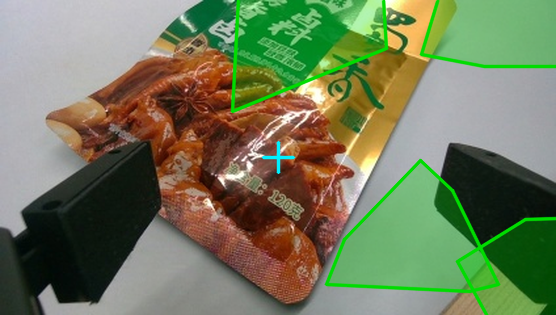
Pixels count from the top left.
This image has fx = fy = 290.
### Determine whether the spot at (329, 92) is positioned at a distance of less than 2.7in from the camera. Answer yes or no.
no

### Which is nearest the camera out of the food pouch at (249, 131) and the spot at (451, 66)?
food pouch at (249, 131)

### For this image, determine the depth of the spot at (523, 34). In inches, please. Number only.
9

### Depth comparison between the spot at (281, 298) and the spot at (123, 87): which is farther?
spot at (123, 87)

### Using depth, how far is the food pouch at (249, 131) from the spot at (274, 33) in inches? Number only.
3

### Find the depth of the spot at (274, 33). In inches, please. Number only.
8

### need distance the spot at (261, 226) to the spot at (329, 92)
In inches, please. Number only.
3

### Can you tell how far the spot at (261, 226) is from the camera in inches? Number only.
5

